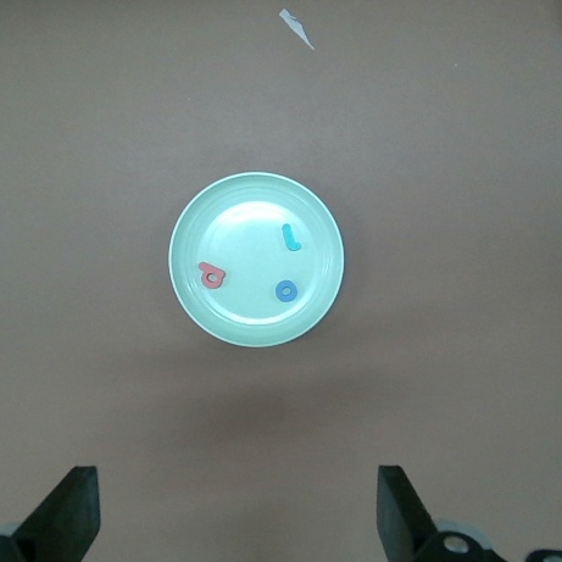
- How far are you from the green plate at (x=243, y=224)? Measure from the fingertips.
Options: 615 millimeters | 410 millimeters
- 410 millimeters
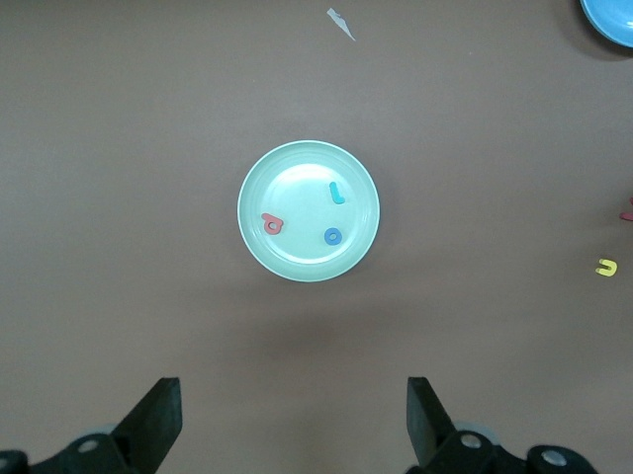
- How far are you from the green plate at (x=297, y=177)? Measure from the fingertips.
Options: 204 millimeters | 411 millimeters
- 411 millimeters
